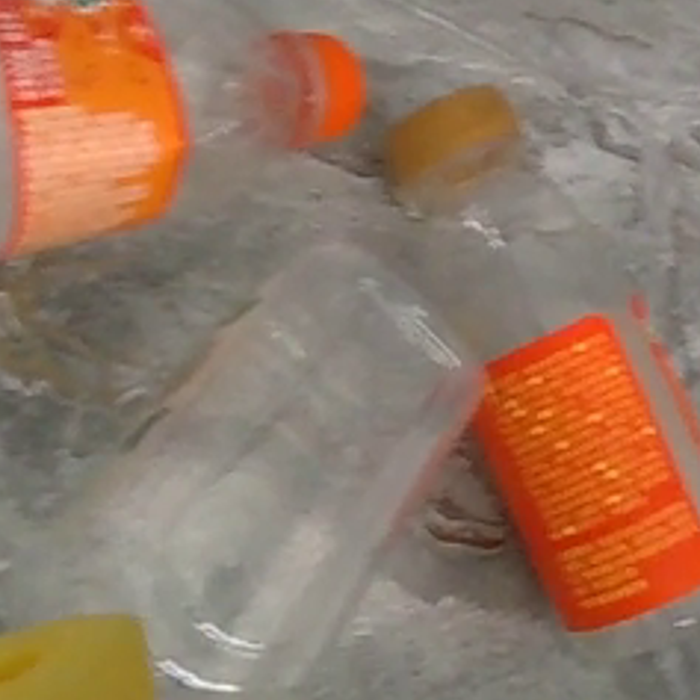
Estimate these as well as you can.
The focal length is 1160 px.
To help a person at the camera spot the orange cap near x=329, y=87, should I tell them it's left or right of the orange-label bottle near x=604, y=465?
1) right 2) left
Answer: 2)
Which edge should a side-to-side scan start from, left or right, if the orange cap near x=329, y=87 is meant to come ahead of the orange-label bottle near x=604, y=465?
1) right 2) left
Answer: 2)
